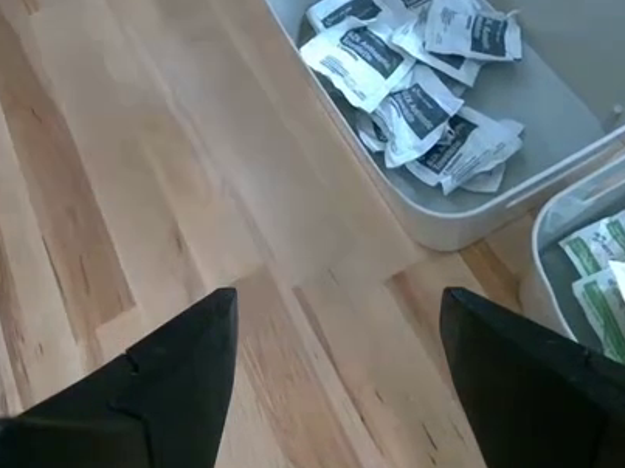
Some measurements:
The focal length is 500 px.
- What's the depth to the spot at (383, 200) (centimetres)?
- 29.6 centimetres
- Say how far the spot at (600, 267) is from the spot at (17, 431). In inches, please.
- 9.7 inches
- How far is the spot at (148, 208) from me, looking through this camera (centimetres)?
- 32.4 centimetres
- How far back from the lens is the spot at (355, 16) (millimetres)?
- 313 millimetres
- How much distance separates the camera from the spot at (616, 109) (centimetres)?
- 26.5 centimetres
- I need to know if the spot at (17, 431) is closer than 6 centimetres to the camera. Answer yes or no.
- Yes
